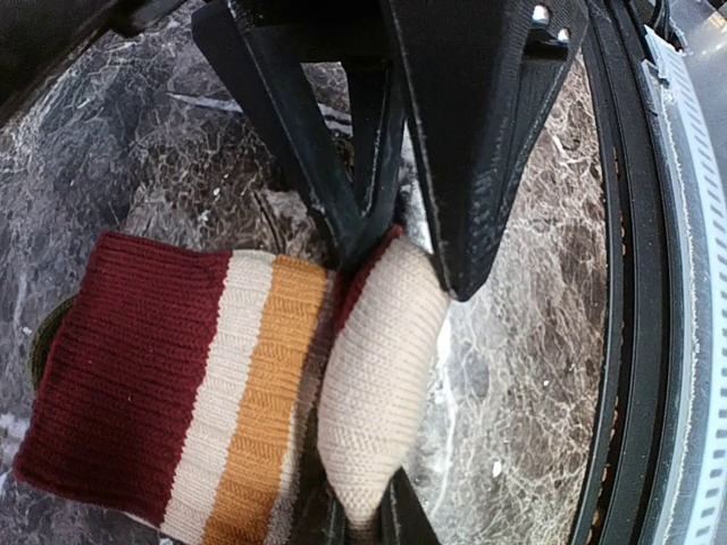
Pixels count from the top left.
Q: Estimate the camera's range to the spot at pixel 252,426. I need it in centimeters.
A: 9.1 centimeters.
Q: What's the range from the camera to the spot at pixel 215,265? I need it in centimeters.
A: 10.1 centimeters.
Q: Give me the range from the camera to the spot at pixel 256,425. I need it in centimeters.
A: 9.1 centimeters.
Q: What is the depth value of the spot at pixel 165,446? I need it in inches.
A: 3.3 inches.
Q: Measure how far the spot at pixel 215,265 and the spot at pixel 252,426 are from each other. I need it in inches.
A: 1.7 inches.
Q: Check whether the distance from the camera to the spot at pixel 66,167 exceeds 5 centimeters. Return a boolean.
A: True
